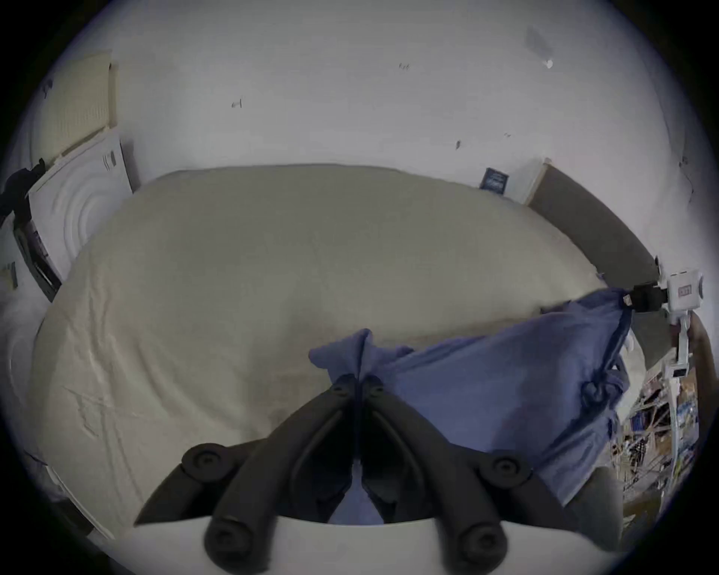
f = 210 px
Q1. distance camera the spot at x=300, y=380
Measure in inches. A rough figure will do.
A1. Roughly 9 in from the viewpoint.

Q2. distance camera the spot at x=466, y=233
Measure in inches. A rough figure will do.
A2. Roughly 20 in from the viewpoint.

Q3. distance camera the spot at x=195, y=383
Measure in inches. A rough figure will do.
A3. Roughly 7 in from the viewpoint.

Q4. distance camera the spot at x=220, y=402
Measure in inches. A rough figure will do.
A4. Roughly 7 in from the viewpoint.

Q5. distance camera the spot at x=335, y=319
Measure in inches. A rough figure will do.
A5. Roughly 11 in from the viewpoint.

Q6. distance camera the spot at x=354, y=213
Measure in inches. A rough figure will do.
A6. Roughly 19 in from the viewpoint.

